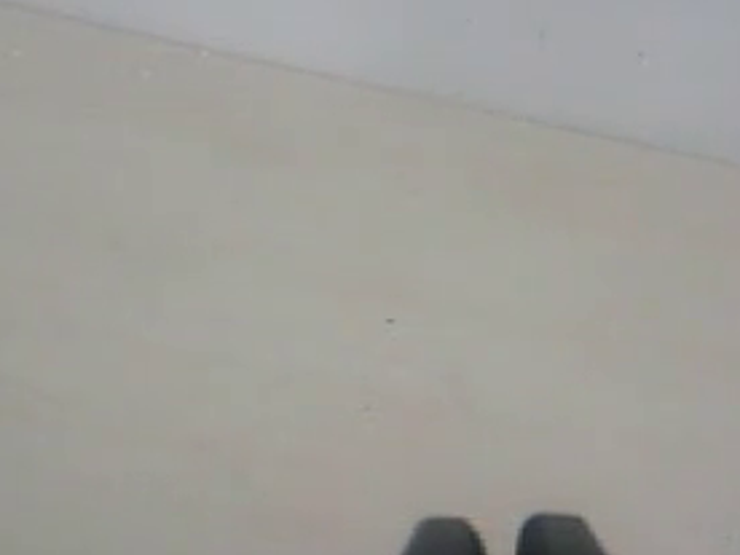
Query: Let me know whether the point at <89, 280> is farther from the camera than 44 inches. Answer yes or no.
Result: No.
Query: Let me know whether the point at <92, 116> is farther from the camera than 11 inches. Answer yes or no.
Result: Yes.
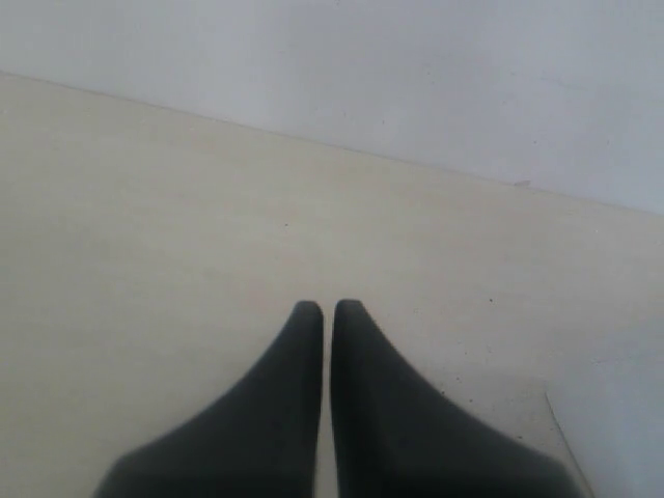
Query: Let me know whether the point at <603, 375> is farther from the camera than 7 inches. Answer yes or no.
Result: Yes.
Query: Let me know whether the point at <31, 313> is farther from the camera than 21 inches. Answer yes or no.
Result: No.
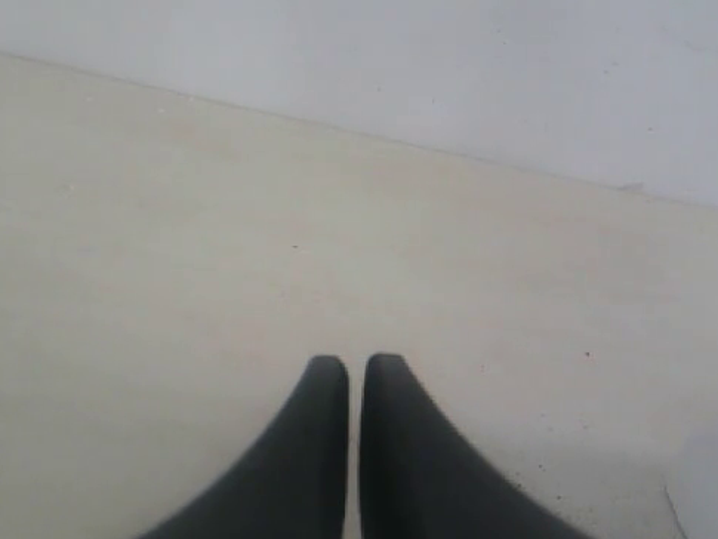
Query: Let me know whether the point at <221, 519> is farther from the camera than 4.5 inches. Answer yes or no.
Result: No.
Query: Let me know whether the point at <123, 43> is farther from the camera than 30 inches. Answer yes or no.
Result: No.
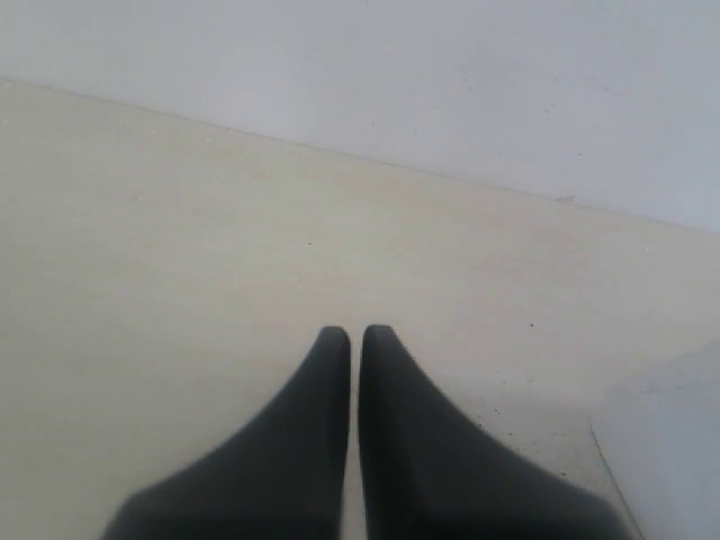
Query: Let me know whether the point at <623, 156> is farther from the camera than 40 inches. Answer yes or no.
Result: No.
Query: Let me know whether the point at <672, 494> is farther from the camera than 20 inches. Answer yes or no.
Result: No.
